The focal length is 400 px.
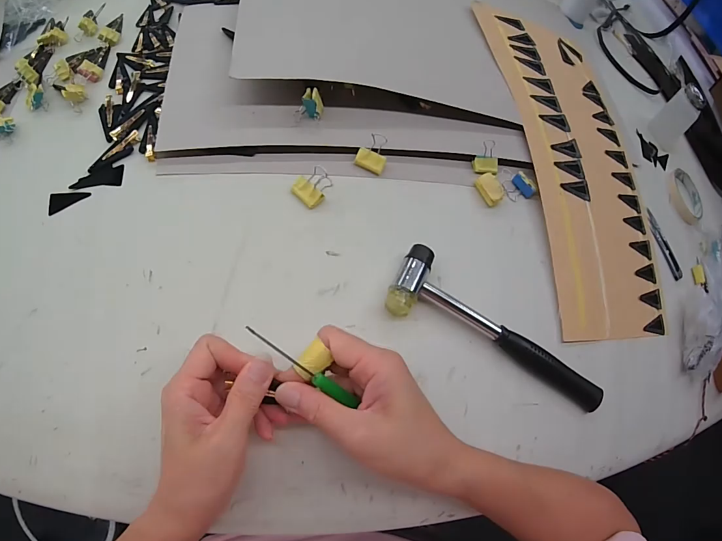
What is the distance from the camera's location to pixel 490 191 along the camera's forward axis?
375 millimetres

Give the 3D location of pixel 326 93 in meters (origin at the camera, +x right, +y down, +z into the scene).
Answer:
(-0.026, -0.173, 0.367)

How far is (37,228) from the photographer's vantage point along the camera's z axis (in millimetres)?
291

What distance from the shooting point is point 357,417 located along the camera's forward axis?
225 mm

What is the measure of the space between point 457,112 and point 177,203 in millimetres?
294

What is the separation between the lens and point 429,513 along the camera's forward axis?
28.0 cm

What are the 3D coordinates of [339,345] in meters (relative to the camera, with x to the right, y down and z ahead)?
(-0.012, 0.046, 0.245)

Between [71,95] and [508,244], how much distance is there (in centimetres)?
48.2

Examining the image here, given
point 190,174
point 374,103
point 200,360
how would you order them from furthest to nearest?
point 374,103 > point 190,174 > point 200,360

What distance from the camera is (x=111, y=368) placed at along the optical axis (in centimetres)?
26.7

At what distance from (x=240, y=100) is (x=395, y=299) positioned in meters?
0.25

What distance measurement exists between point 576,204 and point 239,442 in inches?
15.94

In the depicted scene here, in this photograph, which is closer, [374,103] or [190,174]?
[190,174]

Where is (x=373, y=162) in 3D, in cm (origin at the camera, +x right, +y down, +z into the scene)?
(1.5, -9.8, 36.2)

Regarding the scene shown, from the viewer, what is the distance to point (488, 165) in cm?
39.3

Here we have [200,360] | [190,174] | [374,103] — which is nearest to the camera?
[200,360]

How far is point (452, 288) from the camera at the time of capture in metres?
0.35

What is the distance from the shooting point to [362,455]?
0.22 metres

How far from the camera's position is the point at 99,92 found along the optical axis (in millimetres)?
349

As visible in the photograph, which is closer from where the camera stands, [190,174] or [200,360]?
[200,360]

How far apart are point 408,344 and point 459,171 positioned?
184mm

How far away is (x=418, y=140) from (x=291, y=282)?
0.598ft
